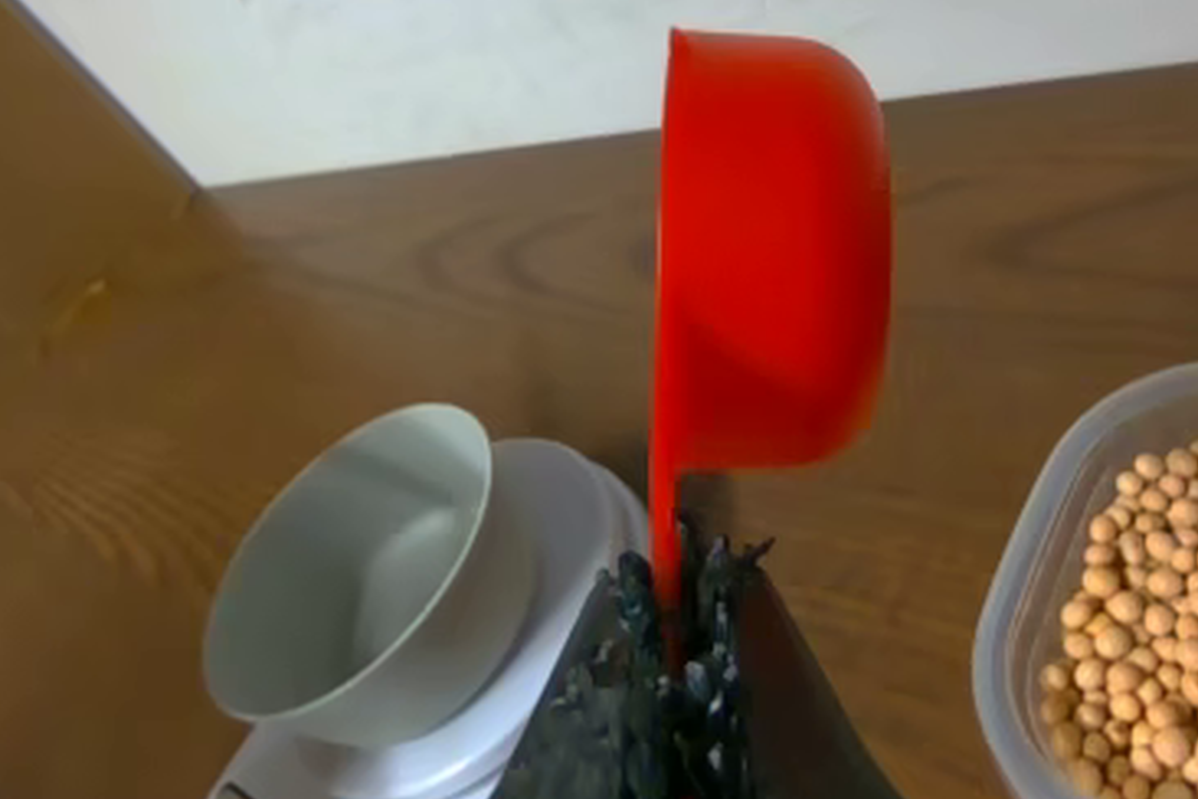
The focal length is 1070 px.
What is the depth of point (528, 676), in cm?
33.5
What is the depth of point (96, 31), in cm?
94.6
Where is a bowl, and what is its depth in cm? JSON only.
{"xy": [381, 577], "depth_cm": 40.2}
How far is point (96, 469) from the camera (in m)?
0.726
